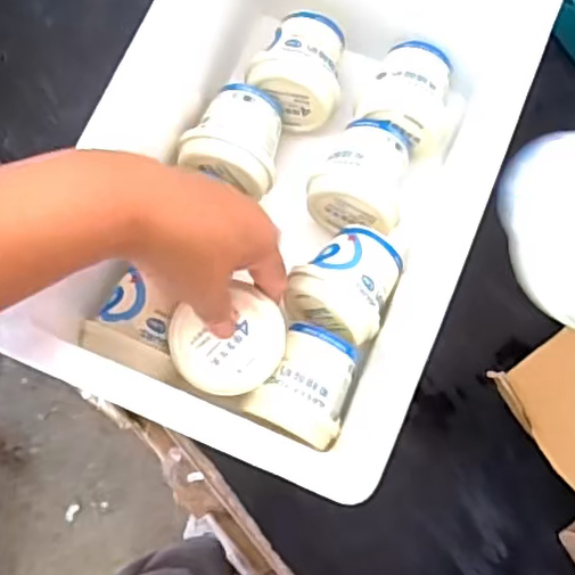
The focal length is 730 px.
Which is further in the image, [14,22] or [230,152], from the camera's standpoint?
[14,22]

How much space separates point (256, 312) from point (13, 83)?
0.974ft

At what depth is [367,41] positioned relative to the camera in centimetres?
55.5

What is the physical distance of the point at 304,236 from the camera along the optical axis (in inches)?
22.22

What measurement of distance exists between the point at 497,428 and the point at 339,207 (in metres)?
0.205

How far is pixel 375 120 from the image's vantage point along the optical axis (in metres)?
0.517

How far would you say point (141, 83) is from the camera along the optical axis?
0.447 m

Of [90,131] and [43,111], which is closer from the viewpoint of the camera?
[90,131]

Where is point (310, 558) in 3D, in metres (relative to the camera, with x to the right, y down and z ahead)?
(0.016, 0.190, 0.515)

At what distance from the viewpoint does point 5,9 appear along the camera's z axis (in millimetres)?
598

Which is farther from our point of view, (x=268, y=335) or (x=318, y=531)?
(x=318, y=531)

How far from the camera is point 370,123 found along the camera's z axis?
20.41 inches

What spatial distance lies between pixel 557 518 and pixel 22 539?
1.028 meters

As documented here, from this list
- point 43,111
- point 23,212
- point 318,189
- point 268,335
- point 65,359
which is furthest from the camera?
point 43,111

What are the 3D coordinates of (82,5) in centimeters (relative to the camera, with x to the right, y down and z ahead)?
(-16.7, -23.0, 60.0)

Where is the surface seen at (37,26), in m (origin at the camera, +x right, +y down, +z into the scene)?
(-0.202, -0.210, 0.595)

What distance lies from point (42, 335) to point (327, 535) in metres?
0.252

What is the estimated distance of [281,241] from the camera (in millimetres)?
571

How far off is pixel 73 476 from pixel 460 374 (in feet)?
3.079

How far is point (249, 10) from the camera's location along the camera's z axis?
1.800ft

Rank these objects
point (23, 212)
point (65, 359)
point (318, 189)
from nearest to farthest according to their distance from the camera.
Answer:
point (23, 212) < point (65, 359) < point (318, 189)

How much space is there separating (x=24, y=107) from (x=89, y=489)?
874 millimetres

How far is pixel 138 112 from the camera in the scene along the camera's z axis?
455 millimetres
